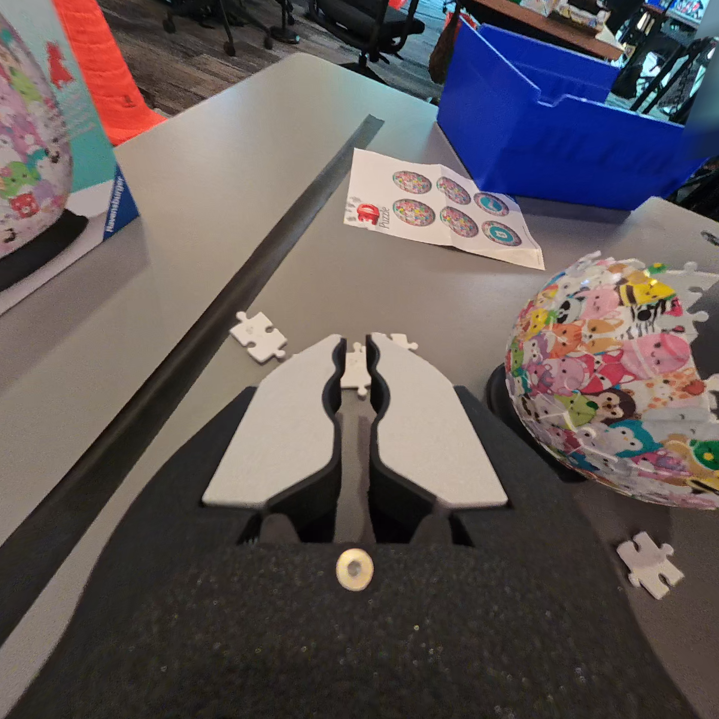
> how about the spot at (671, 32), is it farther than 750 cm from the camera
no
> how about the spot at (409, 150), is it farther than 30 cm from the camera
yes
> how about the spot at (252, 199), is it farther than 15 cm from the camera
yes
